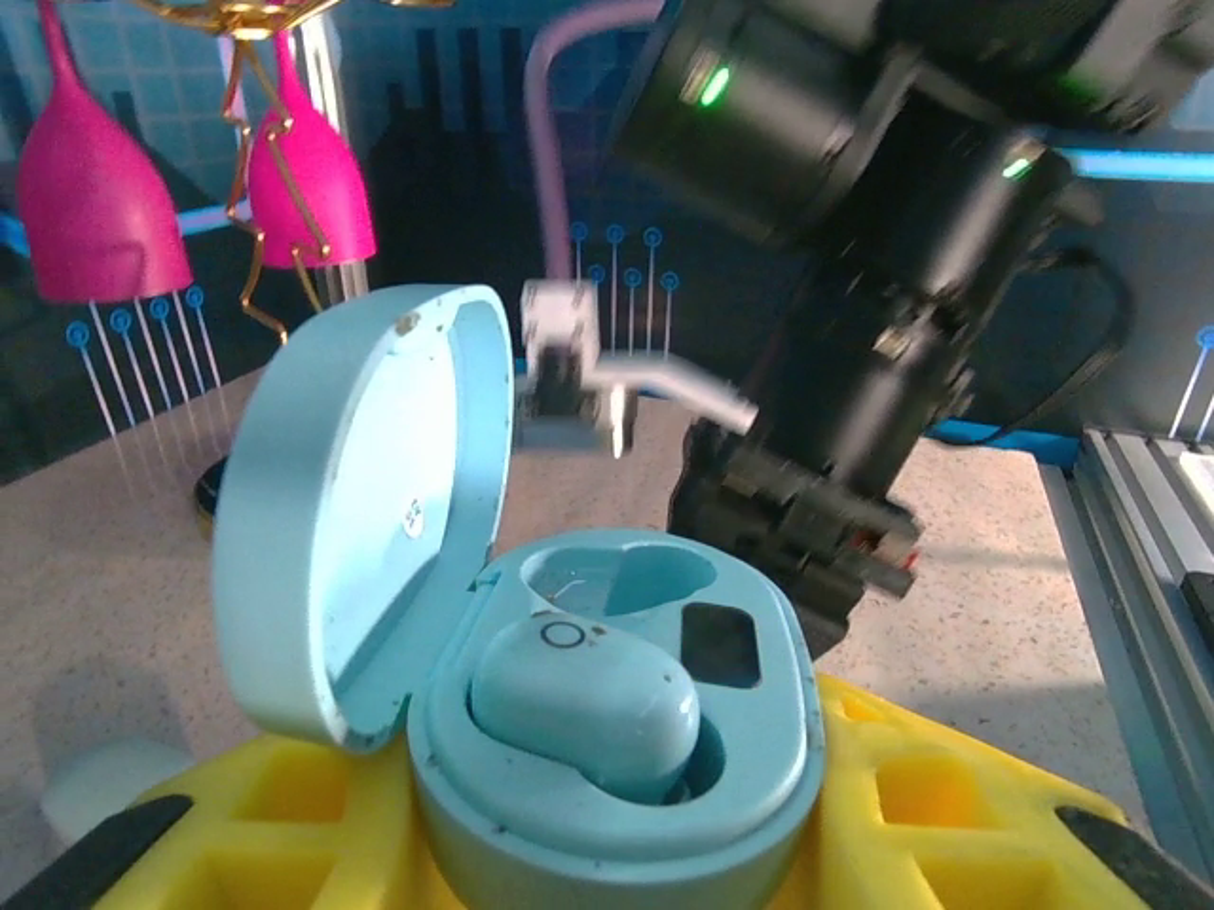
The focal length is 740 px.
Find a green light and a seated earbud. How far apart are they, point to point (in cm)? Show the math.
Green light: at (714, 90), depth: about 17.9 cm
Seated earbud: at (571, 691), depth: about 6.7 cm
Offset in the image plane: about 11.4 cm
Depth offset = 17.9 - 6.7 = 11.2 cm
Distance = sqrt(offset in the image plane^2 + depth offset^2) = sqrt(11.4^2 + 11.2^2) = 16.0 cm
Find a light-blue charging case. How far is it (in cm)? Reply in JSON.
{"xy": [313, 668], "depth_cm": 6.3}
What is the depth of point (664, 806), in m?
0.068
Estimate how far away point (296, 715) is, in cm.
6.5
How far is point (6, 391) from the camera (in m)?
0.520
